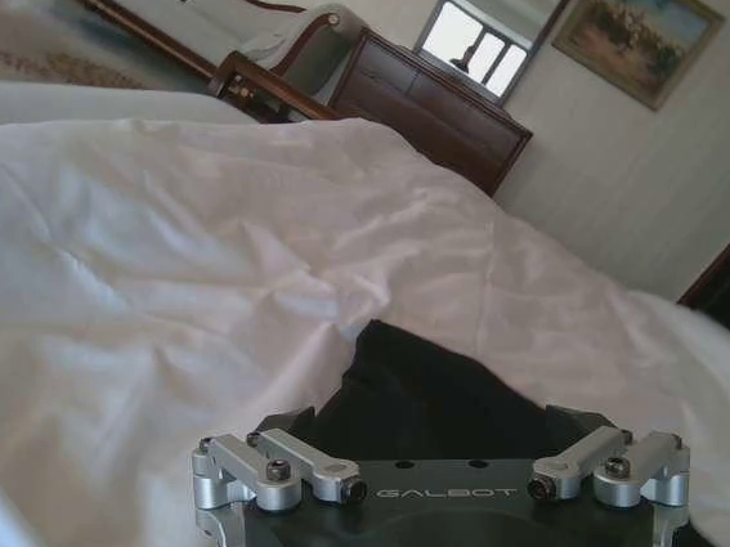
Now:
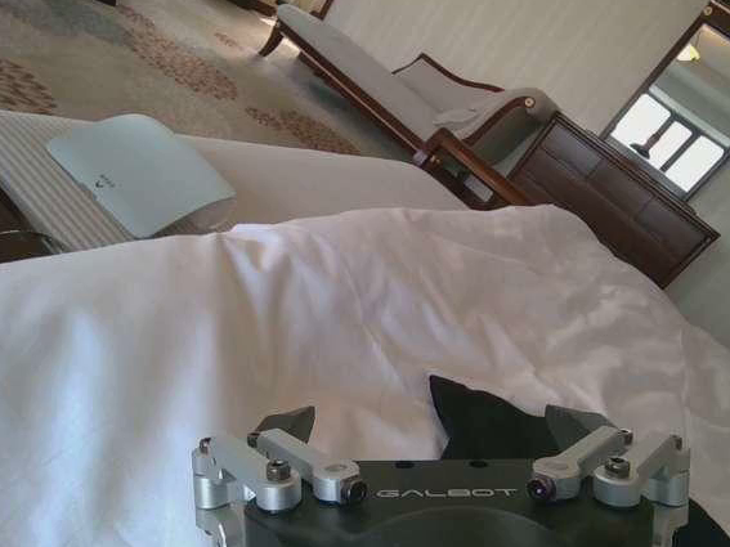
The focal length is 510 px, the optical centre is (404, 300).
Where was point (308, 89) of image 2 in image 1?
[81, 28]
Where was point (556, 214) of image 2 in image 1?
[365, 126]
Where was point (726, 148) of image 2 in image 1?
[528, 51]
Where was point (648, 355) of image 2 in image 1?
[453, 244]
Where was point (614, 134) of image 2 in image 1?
[427, 47]
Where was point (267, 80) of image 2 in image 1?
[19, 18]
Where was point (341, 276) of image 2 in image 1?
[4, 187]
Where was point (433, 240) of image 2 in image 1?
[180, 151]
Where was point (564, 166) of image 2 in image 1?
[383, 85]
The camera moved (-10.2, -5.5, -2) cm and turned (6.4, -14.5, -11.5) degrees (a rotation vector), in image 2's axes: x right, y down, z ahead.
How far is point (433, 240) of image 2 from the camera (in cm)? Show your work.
In image 1: (180, 151)
Lens distortion: small
Corrected for the turn = (180, 151) rotated by (-6.4, 14.5, 11.5) degrees = (349, 193)
Parallax in x = 349 - 433 = -84 px
Pixels from centre = 349 - 404 = -55 px
Depth = (focal length × move right - pixels from centre × move ahead) / parallax = (510 × (-10.2) - (-55) × (-2)) / (-84) = (-5202 - 110) / (-84) = -5312 / (-84) = 63.2 cm
